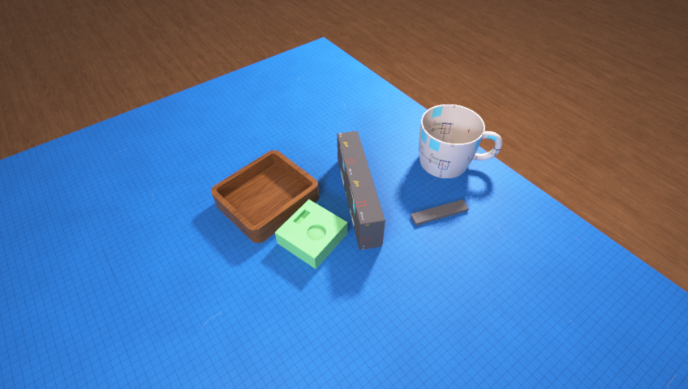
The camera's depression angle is 50°.
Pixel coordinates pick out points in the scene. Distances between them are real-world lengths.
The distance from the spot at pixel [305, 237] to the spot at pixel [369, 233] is 7.9 cm.
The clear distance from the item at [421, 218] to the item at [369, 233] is 4.9 cm.
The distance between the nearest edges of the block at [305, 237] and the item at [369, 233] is 0.9 cm.
